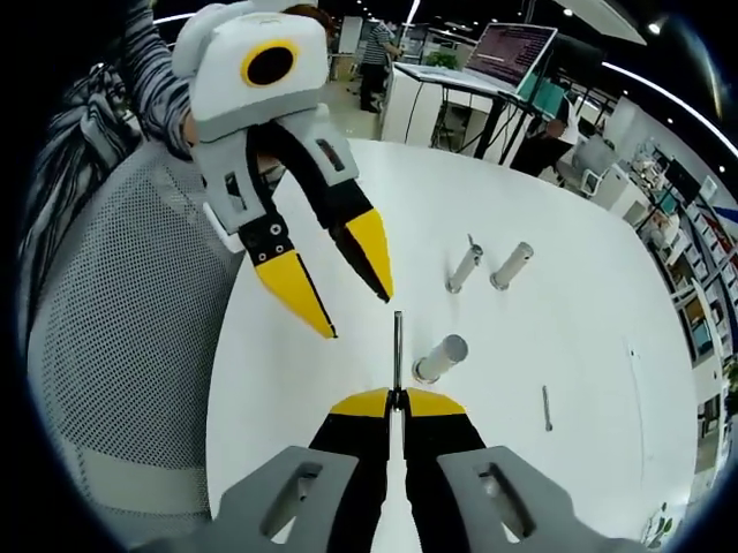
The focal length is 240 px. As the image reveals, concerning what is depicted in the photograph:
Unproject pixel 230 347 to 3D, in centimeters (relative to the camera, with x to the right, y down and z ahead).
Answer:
(-13.9, 5.9, 18.4)

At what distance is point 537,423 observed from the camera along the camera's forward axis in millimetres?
179

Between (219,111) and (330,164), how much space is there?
71 millimetres

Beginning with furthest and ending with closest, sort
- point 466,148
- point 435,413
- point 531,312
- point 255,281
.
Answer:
point 466,148 → point 531,312 → point 255,281 → point 435,413

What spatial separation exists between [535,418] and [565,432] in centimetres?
5.4

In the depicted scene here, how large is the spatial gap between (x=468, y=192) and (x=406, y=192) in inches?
4.57

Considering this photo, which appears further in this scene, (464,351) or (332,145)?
(464,351)

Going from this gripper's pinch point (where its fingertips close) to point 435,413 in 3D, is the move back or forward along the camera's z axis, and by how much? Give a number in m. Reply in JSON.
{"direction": "back", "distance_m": 0.042}

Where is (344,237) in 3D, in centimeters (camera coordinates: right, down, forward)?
(-2.1, -2.3, 12.5)

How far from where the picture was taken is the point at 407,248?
0.281 meters

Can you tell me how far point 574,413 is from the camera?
185 mm

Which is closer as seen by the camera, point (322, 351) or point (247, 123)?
point (247, 123)

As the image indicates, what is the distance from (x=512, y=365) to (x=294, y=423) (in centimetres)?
21.0

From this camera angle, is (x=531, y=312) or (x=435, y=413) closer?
(x=435, y=413)

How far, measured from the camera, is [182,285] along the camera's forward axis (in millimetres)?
179

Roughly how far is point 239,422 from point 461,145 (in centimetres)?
250.1

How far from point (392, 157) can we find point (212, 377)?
0.431 m

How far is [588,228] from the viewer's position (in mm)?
424

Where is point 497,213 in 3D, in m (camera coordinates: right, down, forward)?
(0.185, -0.112, 0.357)

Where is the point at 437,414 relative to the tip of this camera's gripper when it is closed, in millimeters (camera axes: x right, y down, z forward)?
(17, -11, -43)

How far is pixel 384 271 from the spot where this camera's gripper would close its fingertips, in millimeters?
68

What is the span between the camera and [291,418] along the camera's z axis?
0.162 metres

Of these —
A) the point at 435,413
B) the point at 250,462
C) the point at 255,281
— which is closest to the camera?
the point at 435,413

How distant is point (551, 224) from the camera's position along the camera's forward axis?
0.383m

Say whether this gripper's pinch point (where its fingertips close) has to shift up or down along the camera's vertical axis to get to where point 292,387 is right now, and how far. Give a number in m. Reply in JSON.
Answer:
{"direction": "down", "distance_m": 0.024}

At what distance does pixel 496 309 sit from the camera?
25.1 centimetres

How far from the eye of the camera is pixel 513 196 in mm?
406
